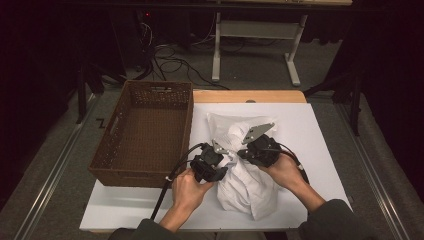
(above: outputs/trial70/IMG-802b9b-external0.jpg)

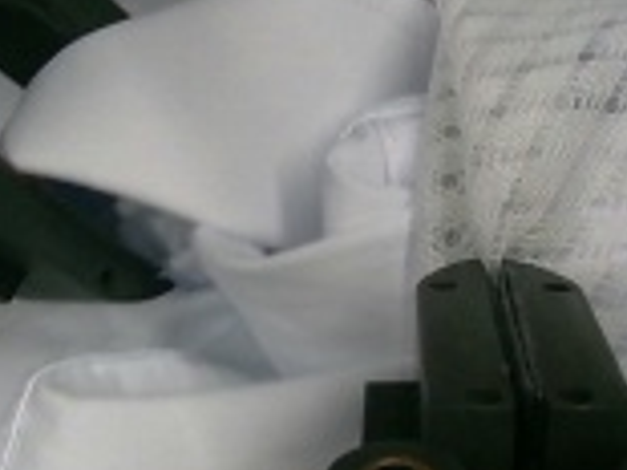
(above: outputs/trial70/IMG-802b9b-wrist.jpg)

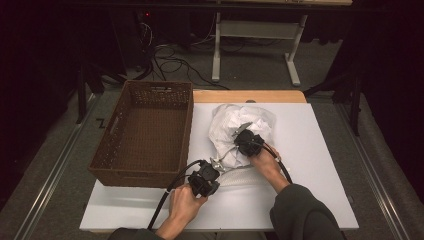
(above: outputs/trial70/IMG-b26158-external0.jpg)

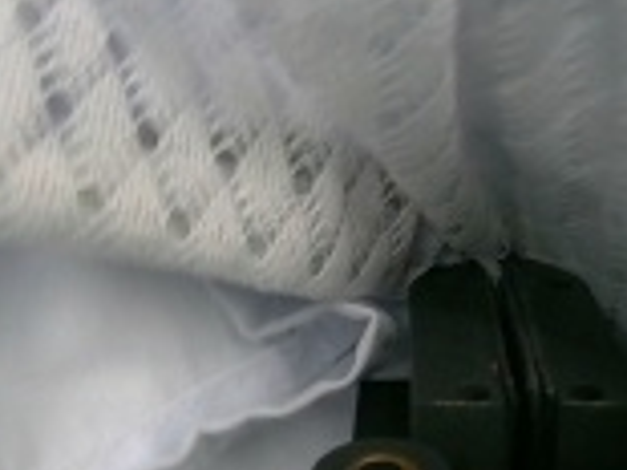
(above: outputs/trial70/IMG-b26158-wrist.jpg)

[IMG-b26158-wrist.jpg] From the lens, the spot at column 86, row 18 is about 10.7 cm away.
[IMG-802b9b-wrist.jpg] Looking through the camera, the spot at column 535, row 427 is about 7.7 cm away.
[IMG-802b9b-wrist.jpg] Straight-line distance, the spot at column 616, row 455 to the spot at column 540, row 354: 1.4 cm.
